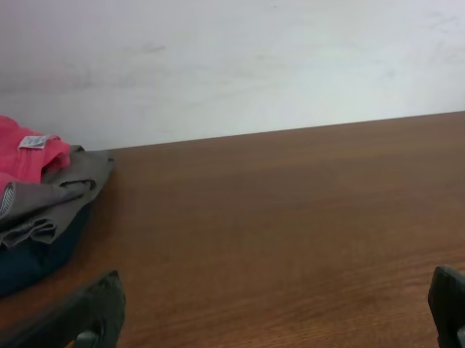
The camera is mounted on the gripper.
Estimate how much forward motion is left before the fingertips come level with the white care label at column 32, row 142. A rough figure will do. 28 cm from the fingertips.
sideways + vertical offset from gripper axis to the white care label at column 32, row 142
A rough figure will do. It's 30 cm left and 6 cm down.
